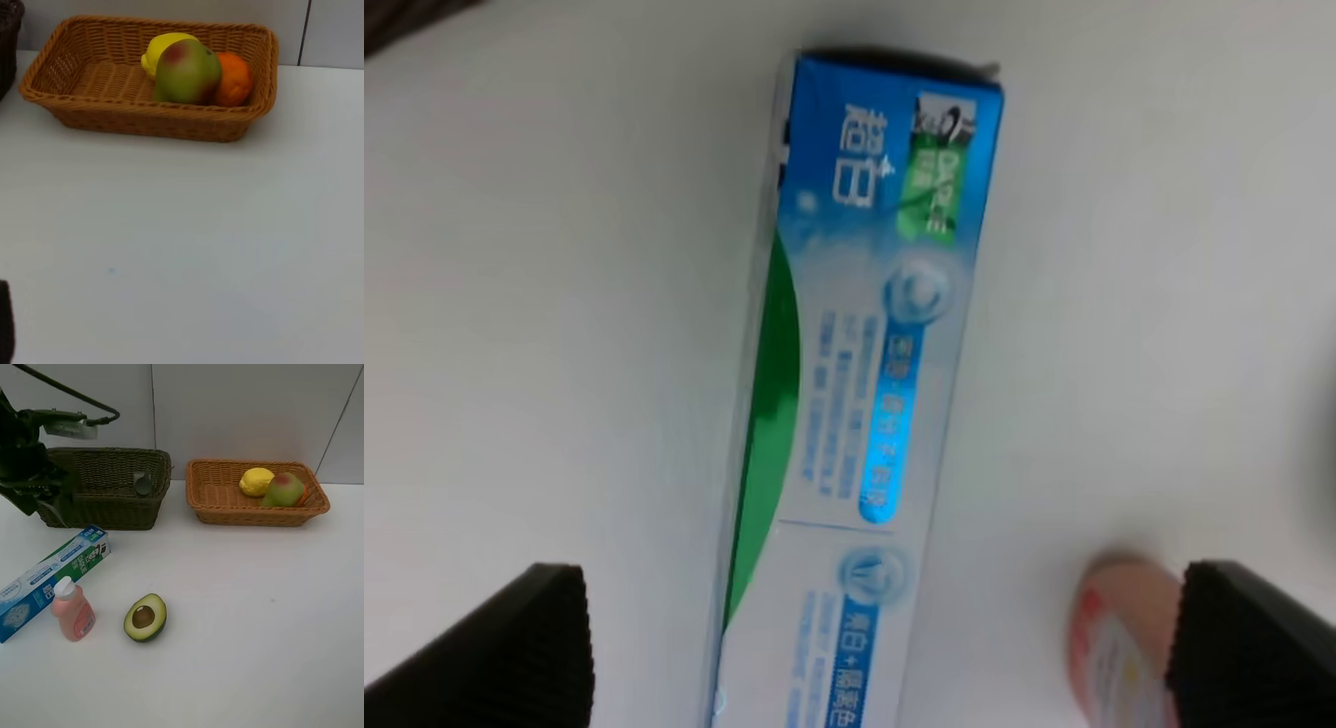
in-plane offset from the gripper axis to the pink pump bottle near 1117,637: 66mm to the right / 88mm down
finger-to-blue-green toothpaste box near 864,393 gap: 91mm
the pink pump bottle near 1117,637 along-axis distance ahead of gripper: 99mm
